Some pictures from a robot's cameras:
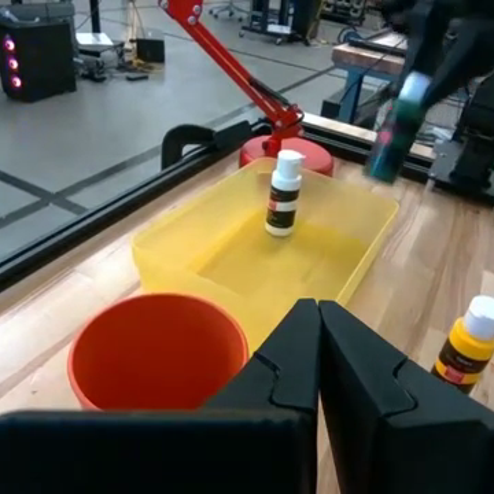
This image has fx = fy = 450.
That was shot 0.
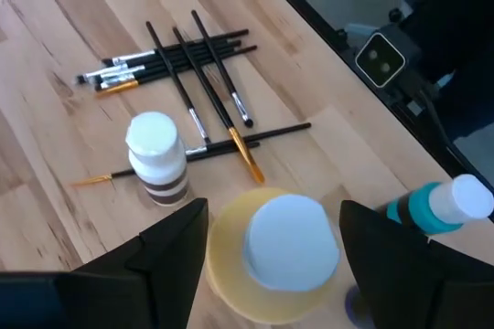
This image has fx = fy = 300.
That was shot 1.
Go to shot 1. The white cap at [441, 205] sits 131 millimeters from the gripper's fingertips.
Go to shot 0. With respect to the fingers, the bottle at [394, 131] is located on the right.
